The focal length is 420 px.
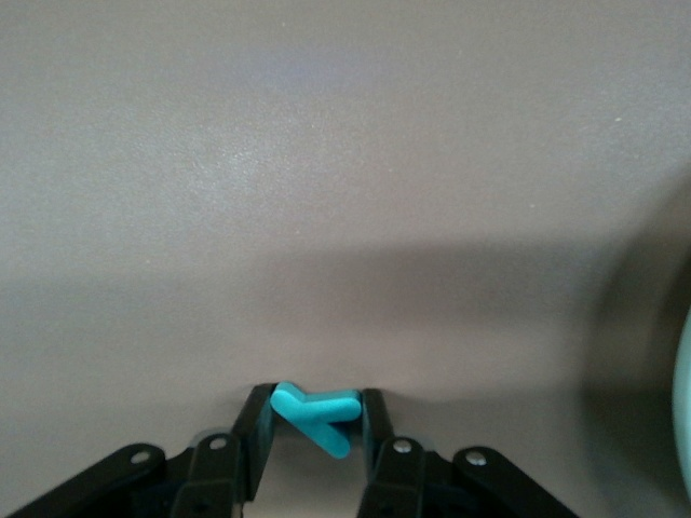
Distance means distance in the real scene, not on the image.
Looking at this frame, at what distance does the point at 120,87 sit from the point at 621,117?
0.579 ft

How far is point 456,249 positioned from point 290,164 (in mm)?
66

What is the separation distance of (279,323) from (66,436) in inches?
3.91

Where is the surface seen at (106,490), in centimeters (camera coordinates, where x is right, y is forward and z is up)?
(-5.5, 9.4, -5.2)

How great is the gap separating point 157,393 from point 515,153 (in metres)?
0.160

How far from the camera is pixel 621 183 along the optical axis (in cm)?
14.2

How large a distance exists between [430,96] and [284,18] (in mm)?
58

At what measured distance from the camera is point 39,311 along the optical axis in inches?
6.33

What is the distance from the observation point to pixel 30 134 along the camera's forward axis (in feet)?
0.507

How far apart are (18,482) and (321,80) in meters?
0.198

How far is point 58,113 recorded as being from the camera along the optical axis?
153 mm

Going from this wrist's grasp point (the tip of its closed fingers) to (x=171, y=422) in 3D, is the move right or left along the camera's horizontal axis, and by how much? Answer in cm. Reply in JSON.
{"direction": "left", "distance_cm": 5.8}

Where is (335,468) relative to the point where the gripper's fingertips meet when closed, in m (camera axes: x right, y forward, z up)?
(0.006, -0.005, -0.020)

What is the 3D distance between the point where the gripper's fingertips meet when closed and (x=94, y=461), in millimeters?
93

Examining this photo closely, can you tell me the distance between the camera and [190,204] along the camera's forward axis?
0.502 ft

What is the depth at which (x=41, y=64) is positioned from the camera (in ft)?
0.498

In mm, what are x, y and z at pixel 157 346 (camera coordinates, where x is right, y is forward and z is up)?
(-73, 159, -33)

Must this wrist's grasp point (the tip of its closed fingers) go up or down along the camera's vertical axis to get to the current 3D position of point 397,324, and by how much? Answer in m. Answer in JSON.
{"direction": "up", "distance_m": 0.037}

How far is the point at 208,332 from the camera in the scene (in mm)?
157

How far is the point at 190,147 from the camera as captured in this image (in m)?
0.151

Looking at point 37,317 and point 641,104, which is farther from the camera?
point 37,317

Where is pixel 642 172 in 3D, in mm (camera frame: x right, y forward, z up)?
(101, 141, 30)

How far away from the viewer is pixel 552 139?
143mm
